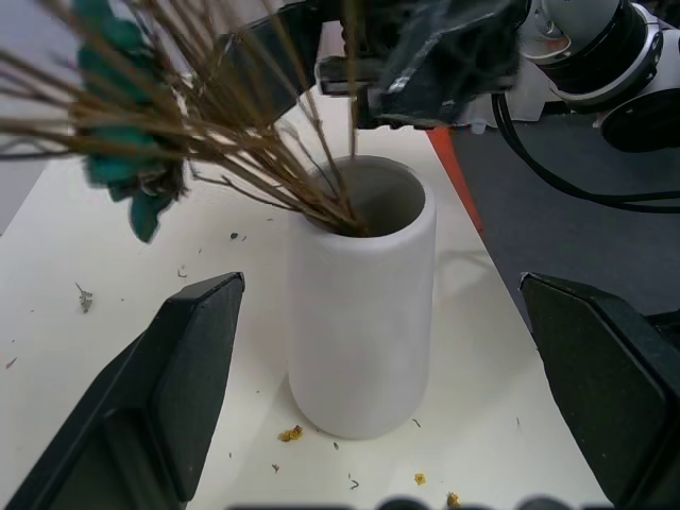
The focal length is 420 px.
how far away is the point at <394, 307> from the camera in this shot
[inches]
6.9
What's the depth of the point at <390, 402> in this frame in inches?
8.4
which is deeper the point at <472, 333> or the point at <500, 454>
point at <472, 333>
From where this photo was taken, how far away is the point at <489, 371> in inches?
9.8
What is the distance between the camera and the point at <426, 452> in inches?
8.7
Range to the point at <225, 253> in inches?
12.9
The point at <225, 253> is how far from the point at <390, 402> in inches?
7.1
